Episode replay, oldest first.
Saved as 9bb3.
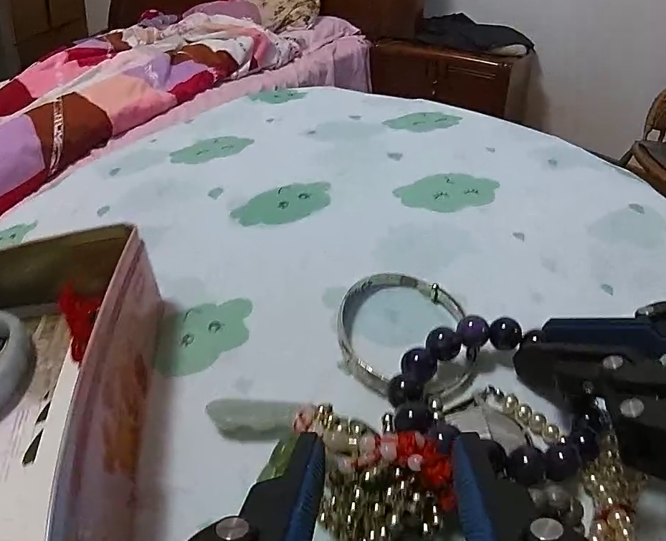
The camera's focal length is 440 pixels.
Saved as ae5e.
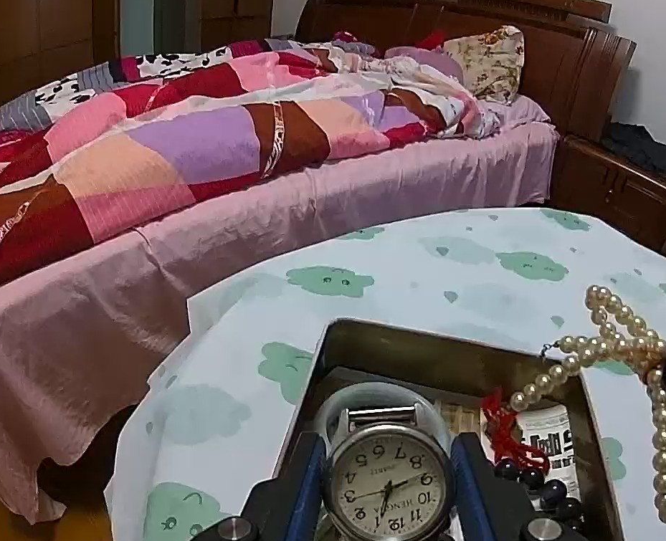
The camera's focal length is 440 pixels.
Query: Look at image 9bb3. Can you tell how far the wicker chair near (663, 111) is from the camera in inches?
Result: 35 in
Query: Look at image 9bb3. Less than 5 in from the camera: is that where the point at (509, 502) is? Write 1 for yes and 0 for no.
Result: 1
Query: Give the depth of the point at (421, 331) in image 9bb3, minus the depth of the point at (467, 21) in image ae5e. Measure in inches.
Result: -62 in
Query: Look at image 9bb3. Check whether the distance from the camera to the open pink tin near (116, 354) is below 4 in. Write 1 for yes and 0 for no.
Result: 0
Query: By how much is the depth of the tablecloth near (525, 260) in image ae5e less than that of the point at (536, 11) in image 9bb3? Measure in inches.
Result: 41 in
